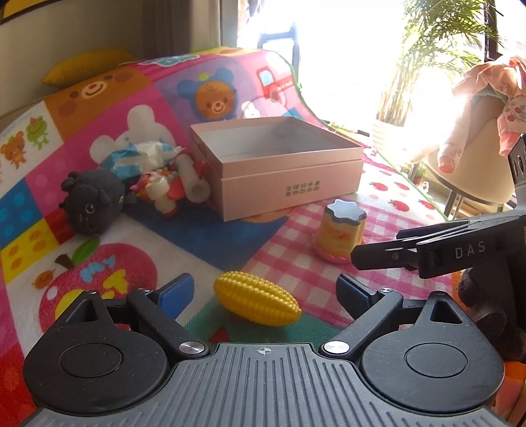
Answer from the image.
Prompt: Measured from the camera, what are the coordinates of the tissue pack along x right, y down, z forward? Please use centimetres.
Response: (-15.6, -7.7, 29.1)

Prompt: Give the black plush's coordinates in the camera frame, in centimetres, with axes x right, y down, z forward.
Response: (-17.5, -1.3, 20.8)

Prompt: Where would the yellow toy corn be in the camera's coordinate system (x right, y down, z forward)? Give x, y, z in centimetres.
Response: (-0.4, 5.0, 14.4)

